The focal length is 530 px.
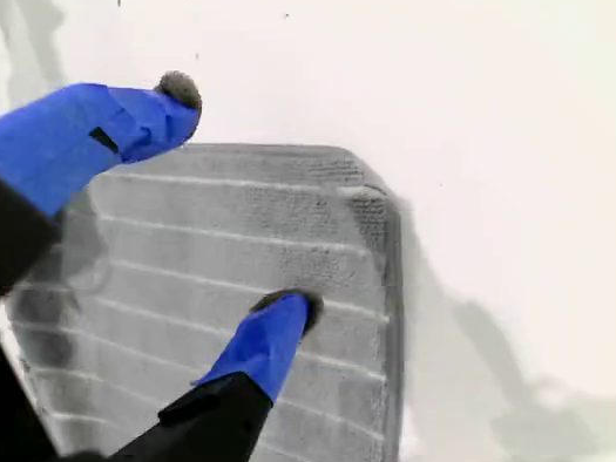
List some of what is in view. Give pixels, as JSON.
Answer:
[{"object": "striped towel", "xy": [228, 259]}]

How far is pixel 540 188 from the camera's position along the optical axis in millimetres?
179

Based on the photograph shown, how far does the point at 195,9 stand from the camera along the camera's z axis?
0.944 ft

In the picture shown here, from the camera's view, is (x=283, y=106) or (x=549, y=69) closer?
(x=549, y=69)

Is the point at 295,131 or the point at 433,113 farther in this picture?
the point at 295,131

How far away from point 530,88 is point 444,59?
0.118ft

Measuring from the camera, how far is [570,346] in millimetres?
173

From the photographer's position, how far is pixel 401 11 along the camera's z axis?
0.212 m

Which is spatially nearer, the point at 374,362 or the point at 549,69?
the point at 549,69

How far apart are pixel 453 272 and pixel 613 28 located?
0.313 feet

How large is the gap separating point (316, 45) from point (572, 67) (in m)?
0.110

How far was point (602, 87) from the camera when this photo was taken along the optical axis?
6.55 inches

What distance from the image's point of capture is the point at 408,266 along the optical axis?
20.8 cm

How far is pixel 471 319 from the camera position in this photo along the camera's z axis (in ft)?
0.638

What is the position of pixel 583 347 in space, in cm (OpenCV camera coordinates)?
(9.1, 3.9, 17.1)

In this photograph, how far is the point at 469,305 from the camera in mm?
195

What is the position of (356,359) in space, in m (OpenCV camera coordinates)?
(0.020, 0.055, 0.223)

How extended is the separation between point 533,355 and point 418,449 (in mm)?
63
